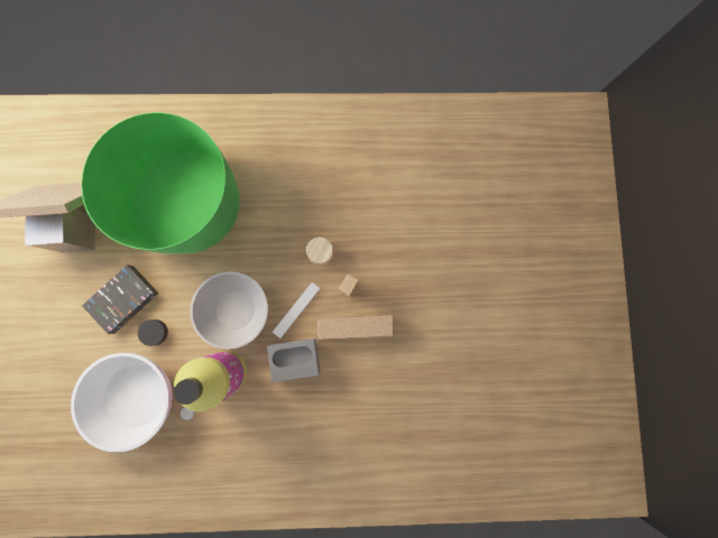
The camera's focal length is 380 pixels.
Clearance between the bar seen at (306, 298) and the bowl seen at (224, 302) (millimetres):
24
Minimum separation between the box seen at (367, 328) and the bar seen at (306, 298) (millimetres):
28
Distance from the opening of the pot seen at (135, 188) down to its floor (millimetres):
106
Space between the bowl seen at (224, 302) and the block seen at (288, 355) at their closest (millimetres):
22
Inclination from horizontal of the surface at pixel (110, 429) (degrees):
56
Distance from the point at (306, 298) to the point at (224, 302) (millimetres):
130
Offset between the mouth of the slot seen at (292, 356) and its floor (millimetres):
13
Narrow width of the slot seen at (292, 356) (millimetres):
27
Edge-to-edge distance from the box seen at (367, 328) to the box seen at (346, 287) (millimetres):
32
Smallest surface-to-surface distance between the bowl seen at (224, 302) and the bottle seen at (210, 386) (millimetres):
7
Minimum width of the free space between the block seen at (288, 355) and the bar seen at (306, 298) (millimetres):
8
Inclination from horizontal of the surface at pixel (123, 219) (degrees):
82
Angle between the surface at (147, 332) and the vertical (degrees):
90
